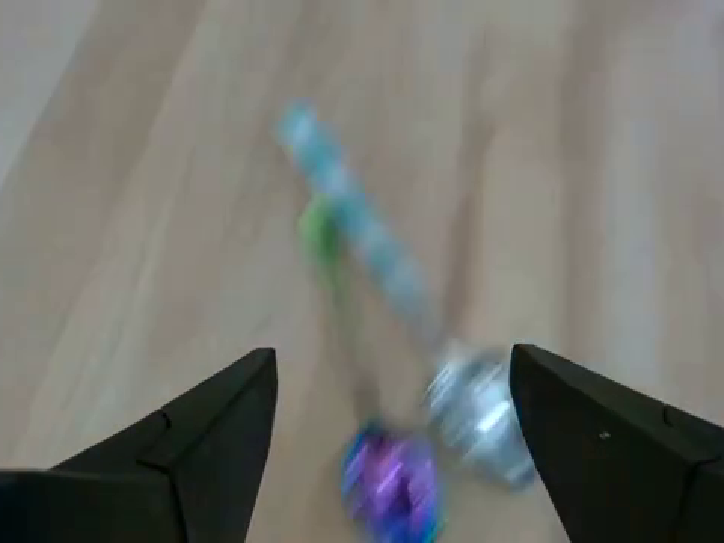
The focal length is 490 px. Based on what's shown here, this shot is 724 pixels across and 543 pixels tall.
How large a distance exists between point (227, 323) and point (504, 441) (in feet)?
0.37

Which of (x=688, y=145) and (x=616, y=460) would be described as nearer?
(x=616, y=460)

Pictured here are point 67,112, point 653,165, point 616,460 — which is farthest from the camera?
point 653,165

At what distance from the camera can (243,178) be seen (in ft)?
0.68

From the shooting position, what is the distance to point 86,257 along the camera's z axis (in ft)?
0.61

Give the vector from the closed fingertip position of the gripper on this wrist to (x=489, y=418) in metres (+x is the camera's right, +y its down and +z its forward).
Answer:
(0.039, 0.032, 0.066)

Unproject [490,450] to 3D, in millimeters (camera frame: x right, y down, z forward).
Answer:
(46, 65, 177)

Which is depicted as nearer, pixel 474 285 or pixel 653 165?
pixel 474 285

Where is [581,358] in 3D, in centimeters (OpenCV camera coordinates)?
(8.7, 3.4, 19.6)

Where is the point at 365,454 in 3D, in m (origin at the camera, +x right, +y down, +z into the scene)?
(0.001, 0.061, 0.161)

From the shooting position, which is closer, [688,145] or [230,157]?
[230,157]

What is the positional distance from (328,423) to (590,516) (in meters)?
0.11

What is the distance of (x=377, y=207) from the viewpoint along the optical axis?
0.21 metres

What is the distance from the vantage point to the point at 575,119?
0.782 feet

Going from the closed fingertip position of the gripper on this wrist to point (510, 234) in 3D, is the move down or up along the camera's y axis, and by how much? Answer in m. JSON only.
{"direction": "up", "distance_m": 0.036}

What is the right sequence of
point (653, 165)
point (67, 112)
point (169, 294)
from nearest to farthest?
point (169, 294)
point (67, 112)
point (653, 165)

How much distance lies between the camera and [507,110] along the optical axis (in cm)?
23.6

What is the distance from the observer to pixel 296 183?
209mm

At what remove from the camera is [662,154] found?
238 millimetres

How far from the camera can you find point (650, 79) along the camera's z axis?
0.834 ft

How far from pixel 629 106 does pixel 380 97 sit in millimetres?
125

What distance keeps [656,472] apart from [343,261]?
0.474ft

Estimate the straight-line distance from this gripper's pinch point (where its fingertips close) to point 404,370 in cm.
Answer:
7.8

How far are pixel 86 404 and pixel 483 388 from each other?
14.2cm

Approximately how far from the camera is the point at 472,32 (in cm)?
25.1

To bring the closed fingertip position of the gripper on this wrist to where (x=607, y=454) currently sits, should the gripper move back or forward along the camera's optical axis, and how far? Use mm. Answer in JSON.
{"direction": "back", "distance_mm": 36}

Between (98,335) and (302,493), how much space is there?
0.09 m
